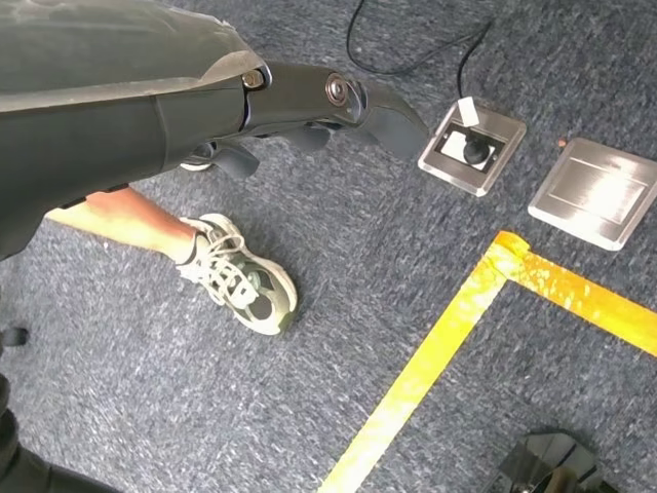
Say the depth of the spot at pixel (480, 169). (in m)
0.584 meters
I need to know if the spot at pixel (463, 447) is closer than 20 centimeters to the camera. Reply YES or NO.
NO
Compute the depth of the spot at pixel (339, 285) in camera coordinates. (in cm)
63.1 centimeters
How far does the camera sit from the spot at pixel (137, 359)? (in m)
0.746 meters
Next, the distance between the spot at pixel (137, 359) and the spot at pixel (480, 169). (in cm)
62.7 centimeters
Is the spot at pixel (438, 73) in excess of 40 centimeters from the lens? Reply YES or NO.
YES
